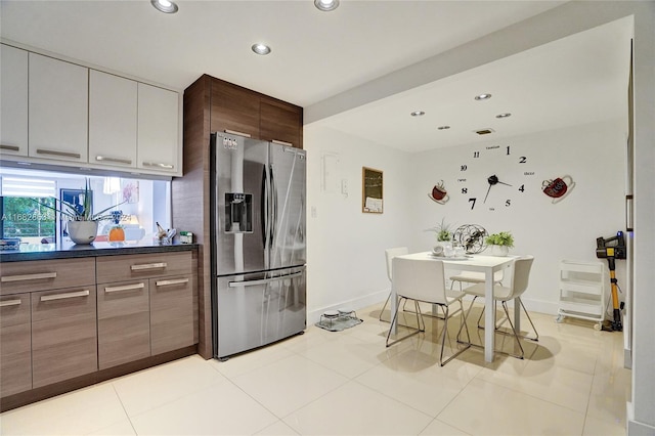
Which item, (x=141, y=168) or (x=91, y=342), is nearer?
(x=91, y=342)

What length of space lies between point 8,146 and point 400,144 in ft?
14.3

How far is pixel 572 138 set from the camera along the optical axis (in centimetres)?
393

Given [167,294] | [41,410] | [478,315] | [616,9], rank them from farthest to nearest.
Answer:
[478,315] → [167,294] → [41,410] → [616,9]

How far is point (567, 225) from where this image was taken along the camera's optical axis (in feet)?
13.0

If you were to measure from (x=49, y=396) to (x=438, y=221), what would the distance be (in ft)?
16.2

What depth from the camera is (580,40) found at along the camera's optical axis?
1.85 meters

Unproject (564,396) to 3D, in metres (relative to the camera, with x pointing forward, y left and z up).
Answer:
(2.10, -1.60, -1.21)

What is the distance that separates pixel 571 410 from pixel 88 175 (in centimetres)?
407

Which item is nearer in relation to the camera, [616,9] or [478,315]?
[616,9]

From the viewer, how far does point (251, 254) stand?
284 centimetres

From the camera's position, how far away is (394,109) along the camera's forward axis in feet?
10.9

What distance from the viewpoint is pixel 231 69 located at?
2.54 m

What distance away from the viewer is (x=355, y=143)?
4.33 meters

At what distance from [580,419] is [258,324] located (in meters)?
2.40

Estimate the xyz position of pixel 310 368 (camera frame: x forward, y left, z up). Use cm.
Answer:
(252, 14, -123)

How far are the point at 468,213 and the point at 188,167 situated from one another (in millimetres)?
3977

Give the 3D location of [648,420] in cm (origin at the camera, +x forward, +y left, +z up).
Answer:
(157, -163, -103)

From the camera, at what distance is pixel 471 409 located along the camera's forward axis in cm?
196

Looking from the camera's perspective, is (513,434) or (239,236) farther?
(239,236)

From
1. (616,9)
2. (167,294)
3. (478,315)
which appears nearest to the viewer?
(616,9)

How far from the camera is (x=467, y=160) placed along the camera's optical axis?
4793 millimetres

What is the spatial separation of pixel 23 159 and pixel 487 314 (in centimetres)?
378
